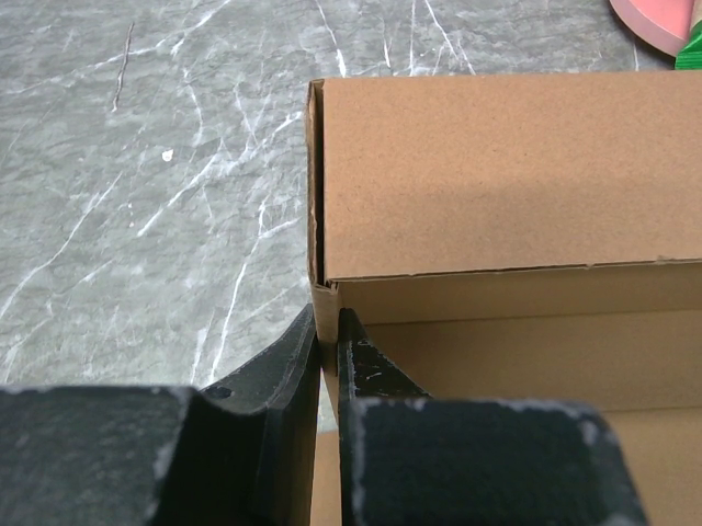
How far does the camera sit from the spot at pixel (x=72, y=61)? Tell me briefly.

In this image, the depth of the spot at pixel (x=72, y=61) is roughly 35.9 cm.

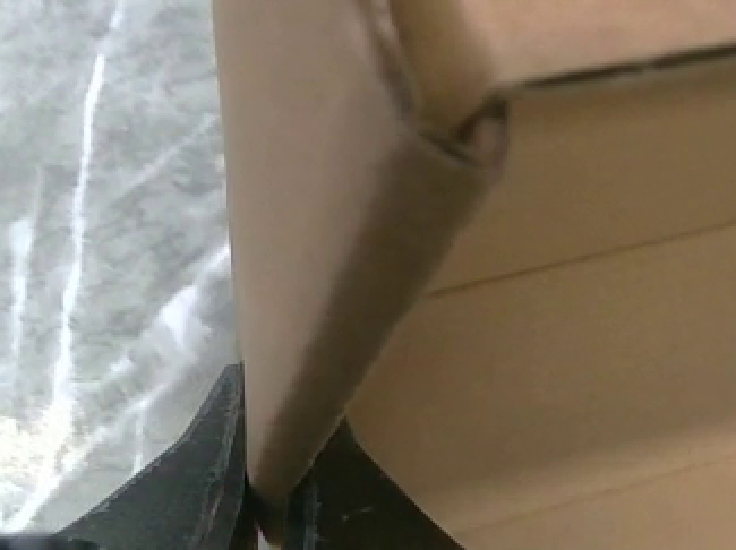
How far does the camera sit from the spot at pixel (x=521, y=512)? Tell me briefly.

In this image, the depth of the spot at pixel (x=521, y=512) is roughly 21.7 cm.

